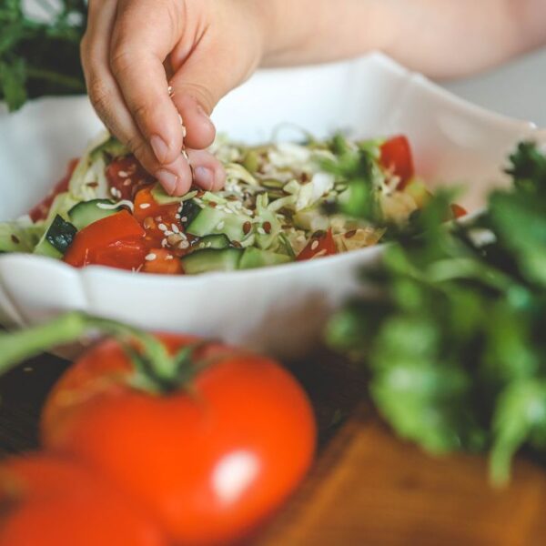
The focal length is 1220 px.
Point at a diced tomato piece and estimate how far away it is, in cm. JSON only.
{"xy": [102, 237], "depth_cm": 51.0}
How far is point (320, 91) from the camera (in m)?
0.668
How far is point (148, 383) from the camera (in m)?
0.394
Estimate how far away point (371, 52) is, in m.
0.676
